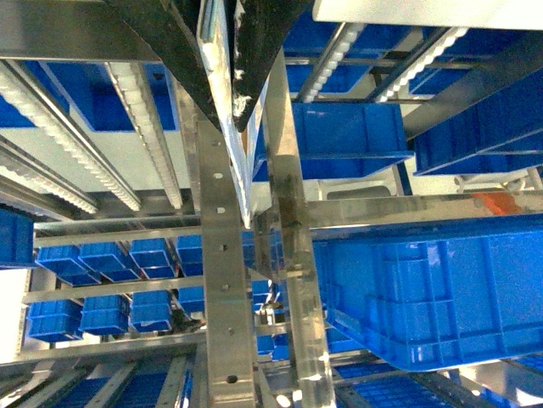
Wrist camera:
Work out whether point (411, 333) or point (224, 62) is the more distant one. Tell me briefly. Of point (411, 333) and point (224, 62), the camera is farther from point (411, 333).
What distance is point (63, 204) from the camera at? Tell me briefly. The z-distance from the camera to point (63, 204) is 109.7 cm.
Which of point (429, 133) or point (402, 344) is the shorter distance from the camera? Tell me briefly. The nearer to the camera, of point (429, 133) and point (402, 344), is point (402, 344).
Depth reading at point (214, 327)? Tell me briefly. Point (214, 327) has a depth from the camera of 39.5 cm.
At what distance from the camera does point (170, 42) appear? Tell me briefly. The depth of point (170, 42) is 6.5 cm.
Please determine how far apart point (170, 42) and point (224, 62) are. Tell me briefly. The distance from point (170, 42) to point (224, 62) is 1.2 cm.
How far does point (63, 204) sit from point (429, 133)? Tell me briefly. The segment joining point (429, 133) and point (63, 204) has a length of 127.4 cm.
